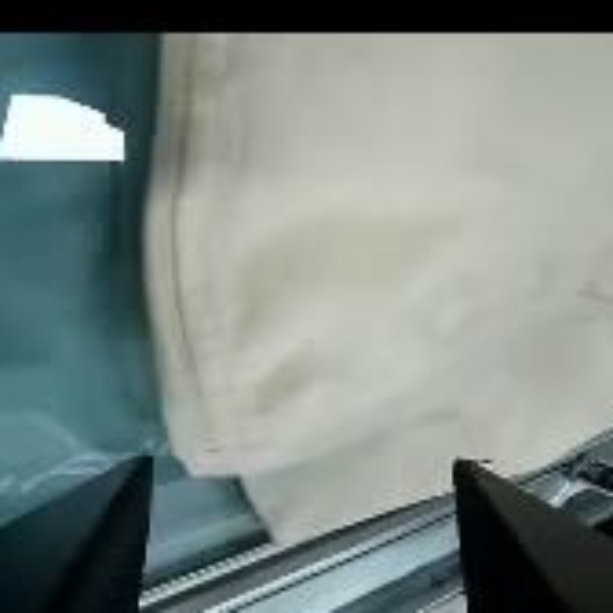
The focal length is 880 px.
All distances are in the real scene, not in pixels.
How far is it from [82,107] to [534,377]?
0.26m

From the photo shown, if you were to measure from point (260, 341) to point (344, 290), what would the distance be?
24 millimetres

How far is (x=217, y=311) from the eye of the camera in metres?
0.20

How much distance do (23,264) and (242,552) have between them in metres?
0.18

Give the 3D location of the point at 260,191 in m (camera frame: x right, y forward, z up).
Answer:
(-0.009, 0.176, 0.023)

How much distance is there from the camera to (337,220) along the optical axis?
19.6 cm

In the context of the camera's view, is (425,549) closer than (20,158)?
No

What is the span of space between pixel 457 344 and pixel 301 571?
0.440ft

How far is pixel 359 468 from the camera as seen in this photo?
12.52 inches

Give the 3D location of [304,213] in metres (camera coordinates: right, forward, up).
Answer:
(0.000, 0.188, 0.020)

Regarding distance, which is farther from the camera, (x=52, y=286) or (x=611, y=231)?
(x=611, y=231)

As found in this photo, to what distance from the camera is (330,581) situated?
0.39 m

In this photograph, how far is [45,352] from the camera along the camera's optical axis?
180 millimetres

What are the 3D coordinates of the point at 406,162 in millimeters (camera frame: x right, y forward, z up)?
(22, 195, 32)

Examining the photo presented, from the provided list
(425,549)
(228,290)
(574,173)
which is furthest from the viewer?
(425,549)

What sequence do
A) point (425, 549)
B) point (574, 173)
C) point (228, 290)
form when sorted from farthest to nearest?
1. point (425, 549)
2. point (574, 173)
3. point (228, 290)

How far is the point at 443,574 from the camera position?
1.625 ft

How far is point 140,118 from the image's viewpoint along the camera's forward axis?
15.3cm

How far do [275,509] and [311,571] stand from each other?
81 millimetres

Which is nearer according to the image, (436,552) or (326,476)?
(326,476)

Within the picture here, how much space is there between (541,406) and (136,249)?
0.823 feet

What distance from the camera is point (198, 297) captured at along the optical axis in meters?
0.19

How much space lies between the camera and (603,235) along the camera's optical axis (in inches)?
11.55
